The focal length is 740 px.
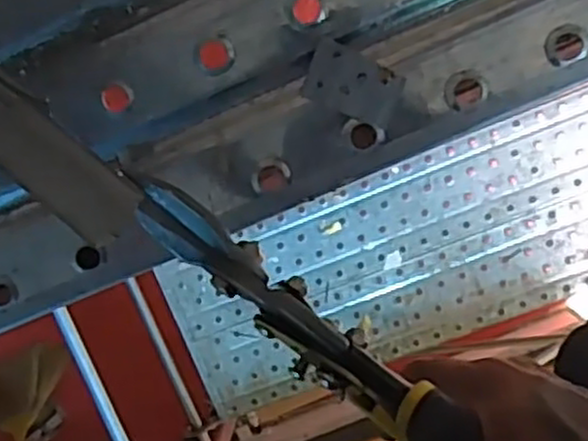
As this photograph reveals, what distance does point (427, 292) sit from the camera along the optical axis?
1.723 meters

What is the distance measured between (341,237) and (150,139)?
135.3 centimetres

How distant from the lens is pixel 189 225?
0.277m

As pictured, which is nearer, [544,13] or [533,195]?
[544,13]

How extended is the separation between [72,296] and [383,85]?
194mm

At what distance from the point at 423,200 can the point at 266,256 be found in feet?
1.240

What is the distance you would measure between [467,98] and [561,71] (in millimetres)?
45

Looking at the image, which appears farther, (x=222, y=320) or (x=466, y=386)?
(x=222, y=320)

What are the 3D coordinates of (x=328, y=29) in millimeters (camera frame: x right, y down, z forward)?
(17, -92, 360)

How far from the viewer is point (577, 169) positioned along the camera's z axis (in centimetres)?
167.4

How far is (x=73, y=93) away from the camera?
374 millimetres

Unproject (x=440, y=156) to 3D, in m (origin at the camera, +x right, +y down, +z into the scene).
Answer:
(0.329, -0.144, 1.694)

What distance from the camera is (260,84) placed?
0.370m

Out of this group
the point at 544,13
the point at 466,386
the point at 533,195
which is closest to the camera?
the point at 466,386

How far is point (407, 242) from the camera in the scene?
67.44 inches

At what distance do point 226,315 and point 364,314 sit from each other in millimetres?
324

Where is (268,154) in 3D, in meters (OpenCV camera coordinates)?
(-0.013, -0.033, 0.374)

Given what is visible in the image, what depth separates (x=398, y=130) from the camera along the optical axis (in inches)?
14.53

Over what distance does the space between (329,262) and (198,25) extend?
1.376 metres

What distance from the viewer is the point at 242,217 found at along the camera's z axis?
382 millimetres

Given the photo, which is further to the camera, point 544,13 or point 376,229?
point 376,229

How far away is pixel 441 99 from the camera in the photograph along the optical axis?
0.366 m

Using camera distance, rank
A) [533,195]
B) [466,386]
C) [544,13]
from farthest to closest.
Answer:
[533,195] > [544,13] > [466,386]
